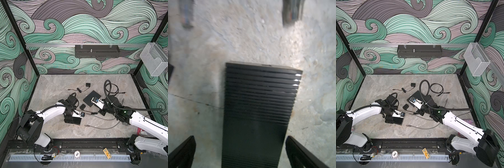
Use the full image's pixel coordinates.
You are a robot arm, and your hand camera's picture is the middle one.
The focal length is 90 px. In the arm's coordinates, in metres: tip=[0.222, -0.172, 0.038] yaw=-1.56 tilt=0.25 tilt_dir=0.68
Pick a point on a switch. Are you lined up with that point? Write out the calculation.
Switch: pixel (260, 101)
Spot straight below the gripper: (240, 136)
Offset right in the picture ~ 0.019 m
Offset up in the picture ~ 0.038 m
Picture right, in the arm's axes = (cos(yaw), sin(yaw)) = (cos(-1.56), sin(-1.56)) = (0.011, -1.000)
Picture up, in the arm's axes = (-sin(yaw), cos(yaw)) = (1.000, 0.011)
Move = offset right * picture right + offset up * picture up = 0.019 * (0.011, -1.000) + 0.038 * (1.000, 0.011) = (0.038, -0.019) m
Goal = tip + move = (0.222, -0.172) + (0.038, -0.019) = (0.260, -0.191) m
Length of the move = sqrt(0.038**2 + (-0.019)**2) = 0.042 m
Lined up (within 0.02 m)? 0.042 >= 0.02, so no
